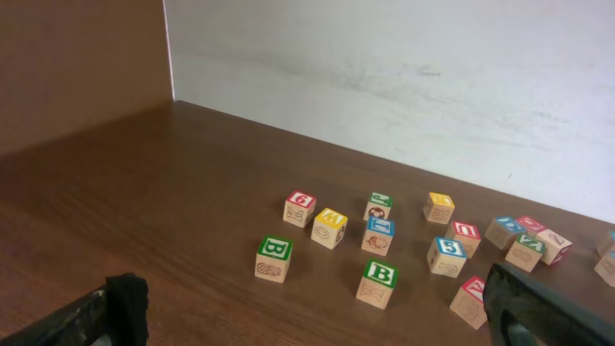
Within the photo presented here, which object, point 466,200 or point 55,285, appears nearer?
point 55,285

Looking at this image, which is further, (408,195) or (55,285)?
(408,195)

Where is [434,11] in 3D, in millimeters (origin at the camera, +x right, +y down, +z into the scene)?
(199, -252, 501)

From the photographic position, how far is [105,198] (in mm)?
391

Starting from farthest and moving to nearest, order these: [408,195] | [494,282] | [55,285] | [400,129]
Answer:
1. [400,129]
2. [408,195]
3. [55,285]
4. [494,282]

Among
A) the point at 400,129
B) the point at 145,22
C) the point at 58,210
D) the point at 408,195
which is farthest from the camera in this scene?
the point at 145,22

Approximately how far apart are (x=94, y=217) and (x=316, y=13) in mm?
466

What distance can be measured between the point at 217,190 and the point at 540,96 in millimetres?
507

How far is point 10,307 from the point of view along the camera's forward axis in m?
0.25

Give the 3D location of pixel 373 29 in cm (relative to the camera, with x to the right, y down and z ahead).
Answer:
(11.1, -24.2, 54.1)

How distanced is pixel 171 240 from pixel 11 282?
0.13 metres

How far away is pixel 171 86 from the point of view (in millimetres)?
730

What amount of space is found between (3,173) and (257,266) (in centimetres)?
36.8

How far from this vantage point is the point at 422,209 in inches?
18.91

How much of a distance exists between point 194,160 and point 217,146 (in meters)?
0.07

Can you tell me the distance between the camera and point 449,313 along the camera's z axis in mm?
314

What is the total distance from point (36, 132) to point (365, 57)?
541mm

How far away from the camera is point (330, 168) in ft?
1.82

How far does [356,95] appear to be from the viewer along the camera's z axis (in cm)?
59.5

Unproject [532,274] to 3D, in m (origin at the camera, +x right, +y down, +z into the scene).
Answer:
(0.273, 0.123, 0.388)

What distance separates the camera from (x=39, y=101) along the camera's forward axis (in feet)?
1.59

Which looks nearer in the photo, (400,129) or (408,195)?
(408,195)

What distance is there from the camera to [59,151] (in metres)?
0.48
